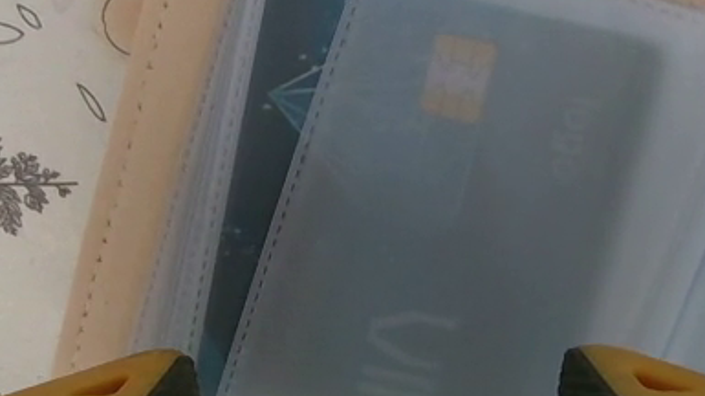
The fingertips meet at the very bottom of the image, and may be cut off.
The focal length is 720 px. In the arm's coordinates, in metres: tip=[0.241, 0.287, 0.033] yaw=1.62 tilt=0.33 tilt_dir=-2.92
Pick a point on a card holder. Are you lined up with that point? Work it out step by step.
Card holder: pixel (154, 123)
Going straight down, the gripper lands at: (385, 337)
Gap right in the picture ~ -0.033 m
Gap up in the picture ~ 0.032 m
Picture right, in the arm's axes = (cos(yaw), sin(yaw)) = (cos(1.62), sin(1.62)) = (-0.049, 0.999)
Picture up, in the arm's axes = (-sin(yaw), cos(yaw)) = (-0.999, -0.049)
Move = gap right * picture right + gap up * picture up = -0.033 * (-0.049, 0.999) + 0.032 * (-0.999, -0.049) = (-0.030, -0.035) m
New position = tip + move = (0.241, 0.287) + (-0.030, -0.035) = (0.211, 0.252) m
Length of the move = sqrt((-0.030)**2 + (-0.035)**2) = 0.046 m
Lined up (within 0.02 m)? 0.046 >= 0.02, so no
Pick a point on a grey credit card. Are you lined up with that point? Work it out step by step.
Grey credit card: pixel (466, 215)
Going straight down, the gripper lands at: (385, 337)
Gap right in the picture ~ 0.012 m
Gap up in the picture ~ 0.018 m
Picture right, in the arm's axes = (cos(yaw), sin(yaw)) = (cos(1.62), sin(1.62)) = (-0.049, 0.999)
Picture up, in the arm's axes = (-sin(yaw), cos(yaw)) = (-0.999, -0.049)
Move = gap right * picture right + gap up * picture up = 0.012 * (-0.049, 0.999) + 0.018 * (-0.999, -0.049) = (-0.019, 0.011) m
New position = tip + move = (0.241, 0.287) + (-0.019, 0.011) = (0.222, 0.298) m
Length of the move = sqrt((-0.019)**2 + 0.011**2) = 0.022 m
Lined up (within 0.02 m)? 0.022 >= 0.02, so no
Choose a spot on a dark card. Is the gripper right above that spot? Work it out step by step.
Dark card: pixel (255, 142)
Going straight down, the gripper lands at: (385, 337)
Gap right in the picture ~ -0.018 m
Gap up in the picture ~ 0.030 m
Picture right, in the arm's axes = (cos(yaw), sin(yaw)) = (cos(1.62), sin(1.62)) = (-0.049, 0.999)
Picture up, in the arm's axes = (-sin(yaw), cos(yaw)) = (-0.999, -0.049)
Move = gap right * picture right + gap up * picture up = -0.018 * (-0.049, 0.999) + 0.030 * (-0.999, -0.049) = (-0.029, -0.019) m
New position = tip + move = (0.241, 0.287) + (-0.029, -0.019) = (0.212, 0.268) m
Length of the move = sqrt((-0.029)**2 + (-0.019)**2) = 0.035 m
Lined up (within 0.02 m)? 0.035 >= 0.02, so no
